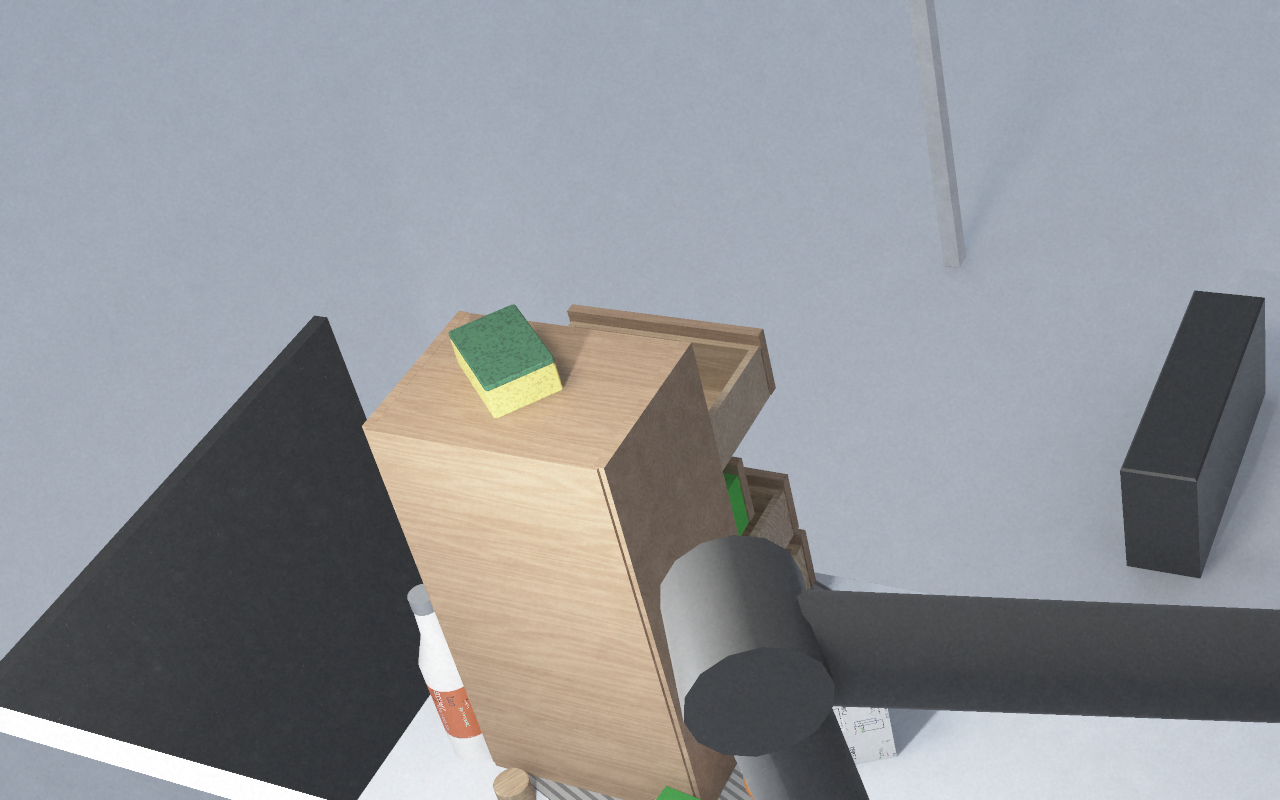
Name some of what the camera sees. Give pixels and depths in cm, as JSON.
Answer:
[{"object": "cylinder", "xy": [513, 785], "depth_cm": 197.6}]

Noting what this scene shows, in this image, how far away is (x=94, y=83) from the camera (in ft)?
19.058

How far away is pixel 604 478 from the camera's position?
1.647 meters

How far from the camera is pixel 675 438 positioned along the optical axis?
1752mm

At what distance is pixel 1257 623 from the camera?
1.344 metres

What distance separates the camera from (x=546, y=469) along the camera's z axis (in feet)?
5.480

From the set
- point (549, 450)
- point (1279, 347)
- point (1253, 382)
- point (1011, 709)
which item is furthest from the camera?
point (1279, 347)

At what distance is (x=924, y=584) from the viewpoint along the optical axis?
11.184 ft

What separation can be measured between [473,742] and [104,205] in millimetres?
3516

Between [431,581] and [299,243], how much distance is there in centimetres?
306.2

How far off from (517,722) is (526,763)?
2.74 inches

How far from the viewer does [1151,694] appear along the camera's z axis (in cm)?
132.5

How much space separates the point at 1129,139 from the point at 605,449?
3033 mm

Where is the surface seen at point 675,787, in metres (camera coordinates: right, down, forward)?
(0.036, 0.393, 1.913)

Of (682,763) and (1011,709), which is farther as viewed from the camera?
(682,763)

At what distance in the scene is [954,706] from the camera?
52.33 inches

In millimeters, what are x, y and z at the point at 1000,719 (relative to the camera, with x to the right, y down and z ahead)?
(373, 331, 1954)
